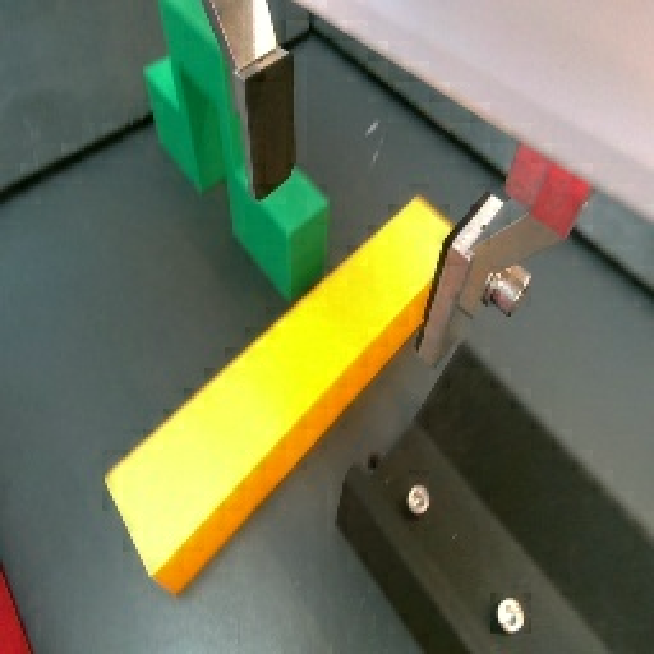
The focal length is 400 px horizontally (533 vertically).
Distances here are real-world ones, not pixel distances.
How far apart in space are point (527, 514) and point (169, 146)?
29.4 cm

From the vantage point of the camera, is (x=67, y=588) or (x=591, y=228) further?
(x=591, y=228)

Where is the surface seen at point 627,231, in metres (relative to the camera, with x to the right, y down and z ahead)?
(0.211, -0.051, 0.271)

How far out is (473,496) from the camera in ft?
0.640

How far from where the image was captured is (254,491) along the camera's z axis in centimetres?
18.0

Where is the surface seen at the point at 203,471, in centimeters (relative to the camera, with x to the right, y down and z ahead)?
(-4.8, 4.3, 16.4)

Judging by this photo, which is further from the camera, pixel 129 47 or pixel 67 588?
pixel 129 47

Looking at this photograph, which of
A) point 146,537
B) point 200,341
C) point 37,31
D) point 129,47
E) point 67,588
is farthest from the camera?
point 129,47

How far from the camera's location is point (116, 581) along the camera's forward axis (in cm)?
17.7

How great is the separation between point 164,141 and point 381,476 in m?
0.247

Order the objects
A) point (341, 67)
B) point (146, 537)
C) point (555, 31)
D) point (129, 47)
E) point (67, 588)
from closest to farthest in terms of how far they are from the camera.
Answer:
point (555, 31), point (146, 537), point (67, 588), point (129, 47), point (341, 67)

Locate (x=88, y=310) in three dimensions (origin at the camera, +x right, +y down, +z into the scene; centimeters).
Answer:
(-14.0, -0.9, 24.1)

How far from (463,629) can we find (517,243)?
96 mm

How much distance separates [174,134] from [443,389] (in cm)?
22.5

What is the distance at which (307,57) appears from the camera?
0.383 meters

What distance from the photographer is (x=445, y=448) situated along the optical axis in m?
0.203

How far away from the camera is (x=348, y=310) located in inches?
8.04

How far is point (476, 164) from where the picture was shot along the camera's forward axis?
1.060 ft

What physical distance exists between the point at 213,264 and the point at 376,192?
0.419ft

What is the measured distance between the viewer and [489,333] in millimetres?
248

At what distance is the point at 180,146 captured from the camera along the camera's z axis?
0.287 metres

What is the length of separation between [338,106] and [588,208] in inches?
8.08

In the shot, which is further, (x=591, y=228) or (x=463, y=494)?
(x=591, y=228)
